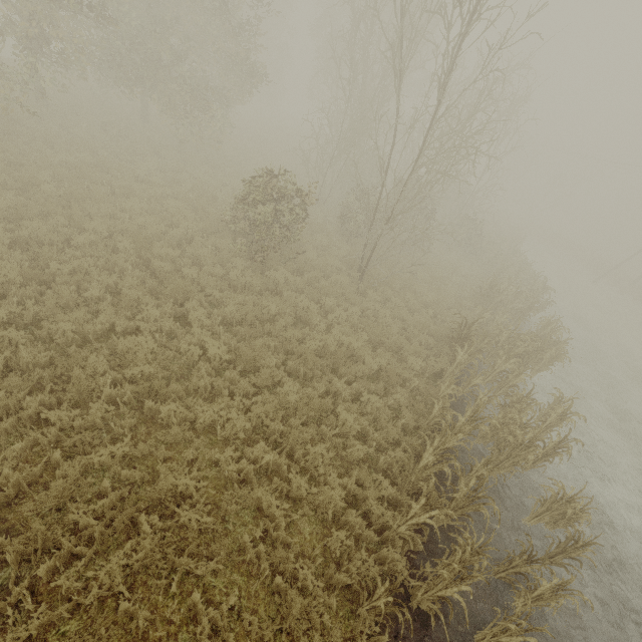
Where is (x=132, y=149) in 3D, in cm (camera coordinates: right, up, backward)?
(-925, 841, -1579)

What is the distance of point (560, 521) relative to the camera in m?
6.88

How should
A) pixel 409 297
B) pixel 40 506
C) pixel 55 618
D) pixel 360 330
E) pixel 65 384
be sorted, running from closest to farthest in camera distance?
pixel 55 618
pixel 40 506
pixel 65 384
pixel 360 330
pixel 409 297

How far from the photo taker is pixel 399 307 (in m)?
12.4

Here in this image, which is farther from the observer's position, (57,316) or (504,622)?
(57,316)

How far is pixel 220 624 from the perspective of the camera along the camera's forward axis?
409cm

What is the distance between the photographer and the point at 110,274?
868cm

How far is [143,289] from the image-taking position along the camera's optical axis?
8.02 m

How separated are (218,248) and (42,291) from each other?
203 inches

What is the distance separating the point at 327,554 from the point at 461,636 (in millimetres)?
2448

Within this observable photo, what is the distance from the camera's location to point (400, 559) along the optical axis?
5.22m

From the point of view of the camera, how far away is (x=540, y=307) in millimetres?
18234

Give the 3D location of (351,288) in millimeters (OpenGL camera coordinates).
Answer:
(1154, 1230, -12109)

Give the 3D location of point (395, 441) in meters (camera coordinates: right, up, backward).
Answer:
(1.79, -2.89, -7.68)

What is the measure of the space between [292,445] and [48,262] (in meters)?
7.46

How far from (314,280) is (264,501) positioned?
8.31 meters

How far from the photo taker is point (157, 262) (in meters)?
8.85

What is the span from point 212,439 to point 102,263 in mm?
5758

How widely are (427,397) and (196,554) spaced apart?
6399 millimetres

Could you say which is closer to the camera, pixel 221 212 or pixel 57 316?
pixel 57 316

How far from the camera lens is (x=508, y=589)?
5.97 m

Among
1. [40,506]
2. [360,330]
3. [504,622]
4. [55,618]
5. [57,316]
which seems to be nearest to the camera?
[55,618]

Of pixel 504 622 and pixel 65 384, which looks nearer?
pixel 504 622
